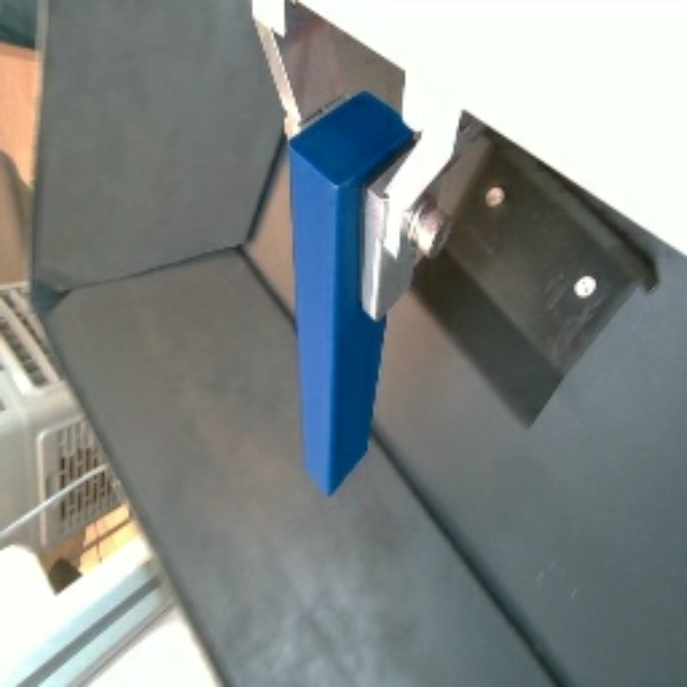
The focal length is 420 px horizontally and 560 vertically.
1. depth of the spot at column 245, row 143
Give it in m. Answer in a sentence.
The spot at column 245, row 143 lies at roughly 0.403 m from the camera.
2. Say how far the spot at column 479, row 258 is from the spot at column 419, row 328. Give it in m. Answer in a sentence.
The vector from the spot at column 479, row 258 to the spot at column 419, row 328 has a length of 0.070 m.
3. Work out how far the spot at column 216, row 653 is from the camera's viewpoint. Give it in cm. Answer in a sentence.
Along the camera's viewing axis, the spot at column 216, row 653 is 36.1 cm out.
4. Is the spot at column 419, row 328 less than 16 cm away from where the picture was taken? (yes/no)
no
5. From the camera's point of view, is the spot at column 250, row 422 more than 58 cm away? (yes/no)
no
